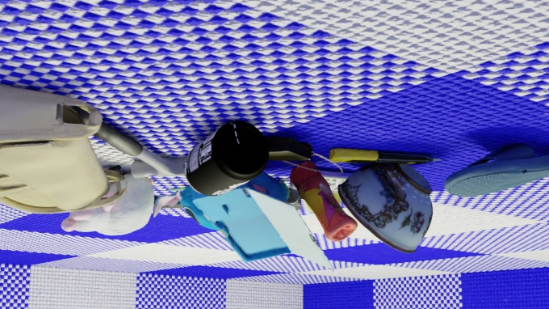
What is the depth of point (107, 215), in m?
1.22
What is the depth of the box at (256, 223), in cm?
118.0
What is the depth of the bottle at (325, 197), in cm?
116.3
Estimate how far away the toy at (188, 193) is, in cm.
124.3
